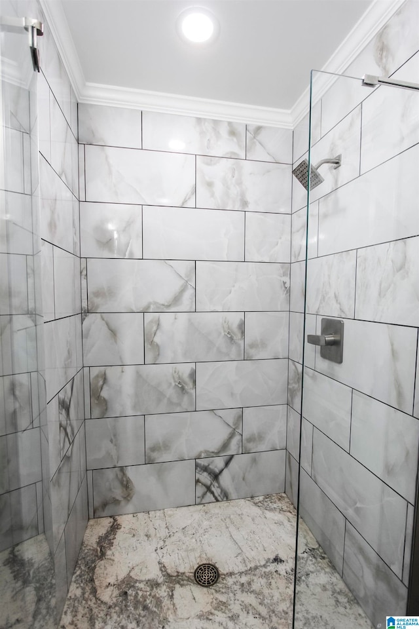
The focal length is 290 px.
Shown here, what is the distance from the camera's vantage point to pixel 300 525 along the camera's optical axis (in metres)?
0.99

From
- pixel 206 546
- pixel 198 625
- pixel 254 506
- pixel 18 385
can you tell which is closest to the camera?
pixel 18 385

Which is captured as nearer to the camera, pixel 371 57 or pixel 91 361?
pixel 371 57

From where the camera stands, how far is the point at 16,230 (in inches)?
29.9

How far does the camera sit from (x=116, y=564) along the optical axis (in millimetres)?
1342

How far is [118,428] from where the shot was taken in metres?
1.58

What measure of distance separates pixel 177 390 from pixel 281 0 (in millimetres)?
1692

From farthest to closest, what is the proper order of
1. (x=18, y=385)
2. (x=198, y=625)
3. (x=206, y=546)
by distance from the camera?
(x=206, y=546)
(x=198, y=625)
(x=18, y=385)

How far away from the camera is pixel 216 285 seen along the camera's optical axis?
5.34 feet

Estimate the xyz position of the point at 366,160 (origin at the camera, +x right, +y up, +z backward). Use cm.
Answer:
(43, 43, -81)

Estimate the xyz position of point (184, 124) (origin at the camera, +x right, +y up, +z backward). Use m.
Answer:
(-0.13, 1.01, -1.55)

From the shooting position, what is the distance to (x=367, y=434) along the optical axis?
86 cm

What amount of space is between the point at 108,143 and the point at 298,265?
1.18m

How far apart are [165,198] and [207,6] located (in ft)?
2.40

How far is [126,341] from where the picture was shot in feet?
5.09

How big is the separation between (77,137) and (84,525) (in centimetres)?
196

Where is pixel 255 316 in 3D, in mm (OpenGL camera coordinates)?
(268, -9, -1697)

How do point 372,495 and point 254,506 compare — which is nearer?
point 372,495

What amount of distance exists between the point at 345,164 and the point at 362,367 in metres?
0.59

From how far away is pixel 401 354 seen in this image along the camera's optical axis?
2.68ft

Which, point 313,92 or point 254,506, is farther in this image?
point 254,506

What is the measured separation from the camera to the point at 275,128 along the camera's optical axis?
1663 millimetres

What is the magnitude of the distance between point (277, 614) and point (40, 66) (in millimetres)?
2134
